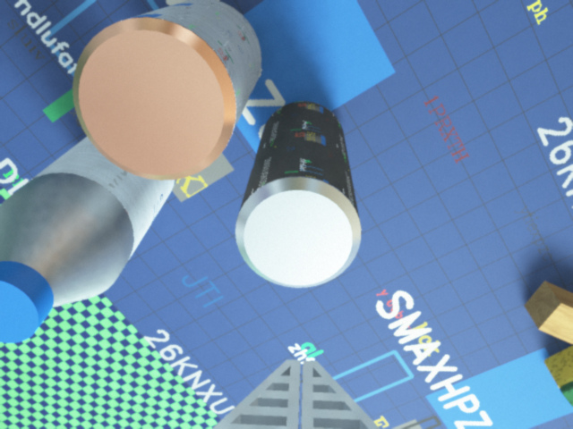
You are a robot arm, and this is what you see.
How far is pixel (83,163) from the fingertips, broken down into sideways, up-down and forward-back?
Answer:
11.1 centimetres left / 2.2 centimetres up / 12.1 centimetres forward
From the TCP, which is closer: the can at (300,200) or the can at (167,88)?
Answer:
the can at (300,200)
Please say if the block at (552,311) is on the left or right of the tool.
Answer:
right
